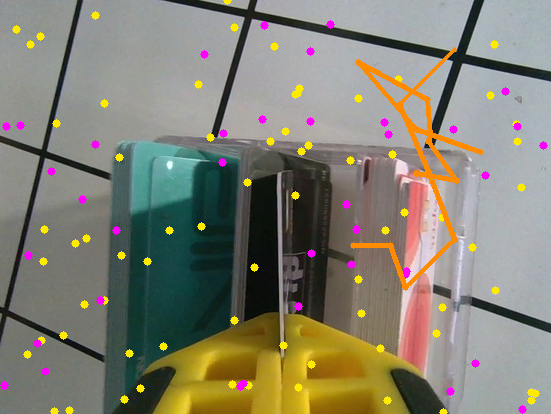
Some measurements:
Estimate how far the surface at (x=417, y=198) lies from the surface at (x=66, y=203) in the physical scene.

7.3 inches.

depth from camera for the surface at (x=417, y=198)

4.1 inches.

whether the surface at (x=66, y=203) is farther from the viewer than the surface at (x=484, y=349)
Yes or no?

Yes.

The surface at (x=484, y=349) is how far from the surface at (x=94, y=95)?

9.2 inches.

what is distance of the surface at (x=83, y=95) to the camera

7.5 inches.

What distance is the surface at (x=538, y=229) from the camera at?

5.6 inches.

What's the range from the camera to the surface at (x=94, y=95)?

7.4 inches.

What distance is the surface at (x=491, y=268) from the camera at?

5.8 inches.

